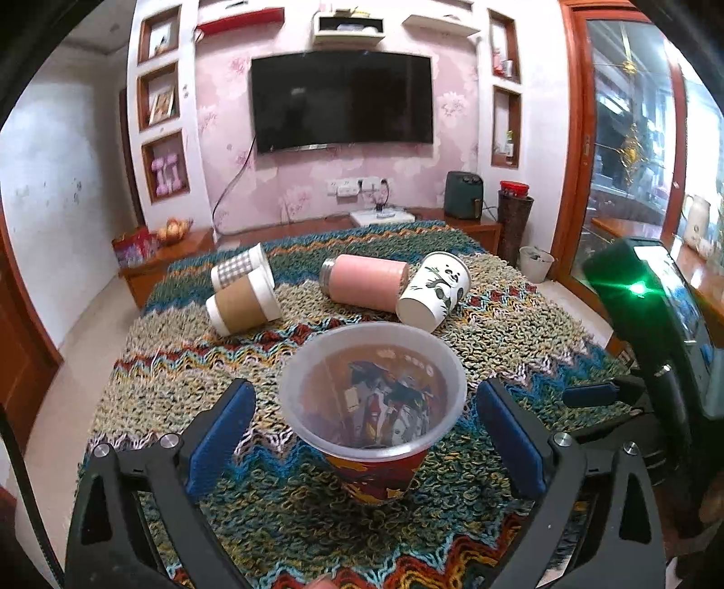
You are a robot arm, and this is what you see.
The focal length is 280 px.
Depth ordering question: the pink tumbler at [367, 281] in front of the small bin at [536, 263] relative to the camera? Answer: Yes.
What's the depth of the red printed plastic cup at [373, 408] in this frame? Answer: 0.189 meters.
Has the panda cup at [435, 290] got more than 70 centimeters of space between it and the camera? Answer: No.
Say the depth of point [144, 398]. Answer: Close to 0.233 meters.
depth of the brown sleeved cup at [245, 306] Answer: Looks like 0.299 meters.
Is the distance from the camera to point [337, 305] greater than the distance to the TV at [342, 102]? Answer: No.
